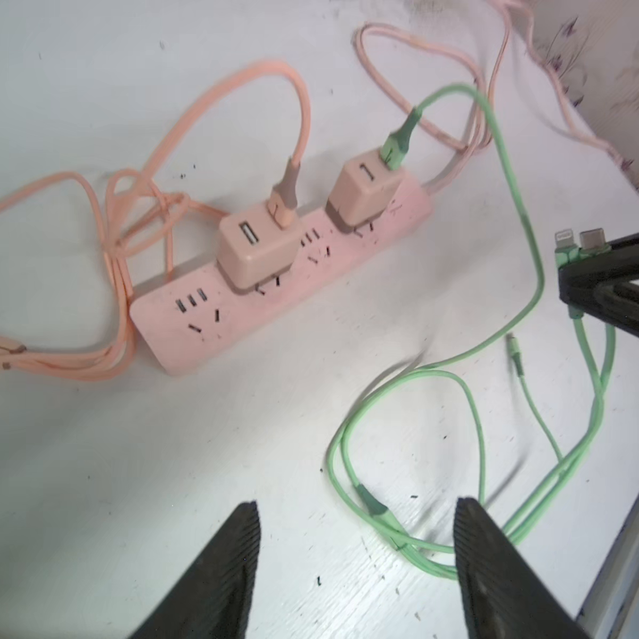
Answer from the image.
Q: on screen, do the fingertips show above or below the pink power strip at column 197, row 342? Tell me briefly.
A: In the camera image, the fingertips are below the pink power strip at column 197, row 342.
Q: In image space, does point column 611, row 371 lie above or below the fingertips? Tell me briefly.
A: Point column 611, row 371 appears above the fingertips in the image.
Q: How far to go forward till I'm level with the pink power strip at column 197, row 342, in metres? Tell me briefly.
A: Still 0.110 metres.
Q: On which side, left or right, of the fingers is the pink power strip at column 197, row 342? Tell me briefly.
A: The answer is left.
